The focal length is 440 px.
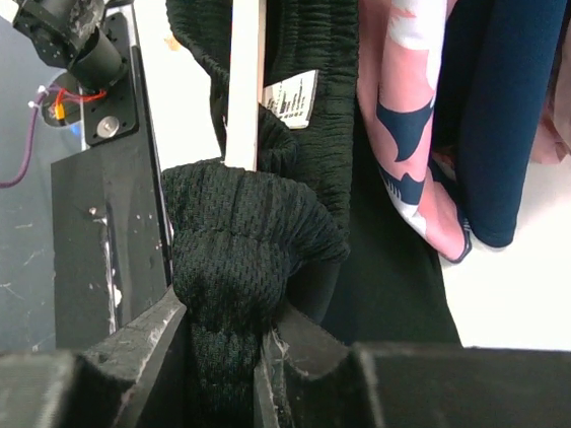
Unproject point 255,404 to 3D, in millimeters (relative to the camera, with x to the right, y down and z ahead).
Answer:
(-6, 39, 90)

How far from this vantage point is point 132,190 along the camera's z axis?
0.474m

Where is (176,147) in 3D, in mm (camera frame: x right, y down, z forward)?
(-124, -75, 487)

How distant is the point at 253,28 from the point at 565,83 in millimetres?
256

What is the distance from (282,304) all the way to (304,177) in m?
0.051

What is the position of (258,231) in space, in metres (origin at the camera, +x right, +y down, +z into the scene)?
(-0.006, 0.004, 0.096)

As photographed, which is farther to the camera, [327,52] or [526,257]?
[526,257]

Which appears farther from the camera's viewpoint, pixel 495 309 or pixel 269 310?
pixel 495 309

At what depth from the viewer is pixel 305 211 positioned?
102 mm

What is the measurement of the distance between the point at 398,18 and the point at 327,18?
0.082m

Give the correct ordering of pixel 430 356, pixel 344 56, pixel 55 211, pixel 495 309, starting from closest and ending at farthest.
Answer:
pixel 430 356
pixel 344 56
pixel 495 309
pixel 55 211

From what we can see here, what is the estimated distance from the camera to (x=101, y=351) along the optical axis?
7.3 cm

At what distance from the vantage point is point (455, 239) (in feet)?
1.203

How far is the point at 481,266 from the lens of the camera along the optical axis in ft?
1.241

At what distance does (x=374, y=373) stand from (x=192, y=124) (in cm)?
48.8

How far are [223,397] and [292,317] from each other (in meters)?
0.022

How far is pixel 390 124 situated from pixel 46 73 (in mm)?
521

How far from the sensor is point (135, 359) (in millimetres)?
70

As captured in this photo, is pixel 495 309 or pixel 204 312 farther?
pixel 495 309

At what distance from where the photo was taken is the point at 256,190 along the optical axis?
9.7 cm

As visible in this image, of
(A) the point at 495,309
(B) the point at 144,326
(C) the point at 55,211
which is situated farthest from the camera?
(C) the point at 55,211

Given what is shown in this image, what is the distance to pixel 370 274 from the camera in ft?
1.222

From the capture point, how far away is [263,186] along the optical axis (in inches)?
3.86
